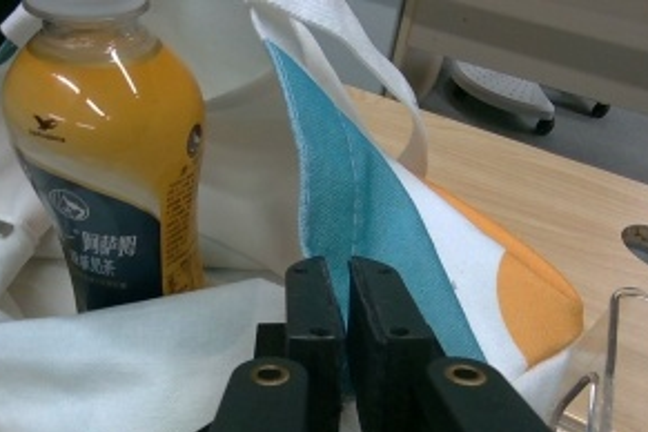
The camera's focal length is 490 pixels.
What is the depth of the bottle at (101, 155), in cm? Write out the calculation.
Physical size: about 5.3 cm
Edges: (18, 155), (201, 155)
Apparent size = 201 - 18 = 183 px
Distance = focal length * physical size / apparent size = 490 * 5.3 / 183 = 14.2 cm
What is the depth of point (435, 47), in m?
1.320
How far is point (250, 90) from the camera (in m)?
0.231
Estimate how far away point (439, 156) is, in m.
0.385
